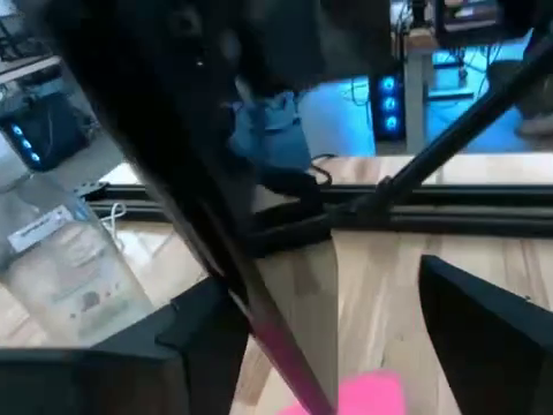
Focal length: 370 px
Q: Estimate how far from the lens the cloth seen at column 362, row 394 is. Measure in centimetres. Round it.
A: It's 27 cm away.
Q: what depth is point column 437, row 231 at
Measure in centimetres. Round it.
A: I'd estimate 40 cm.
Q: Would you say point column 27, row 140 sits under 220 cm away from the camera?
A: no
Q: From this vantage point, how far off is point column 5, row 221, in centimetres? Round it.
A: Its depth is about 26 cm.
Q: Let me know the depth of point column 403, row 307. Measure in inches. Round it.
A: The camera is 13 in from point column 403, row 307.
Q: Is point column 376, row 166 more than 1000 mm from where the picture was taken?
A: no
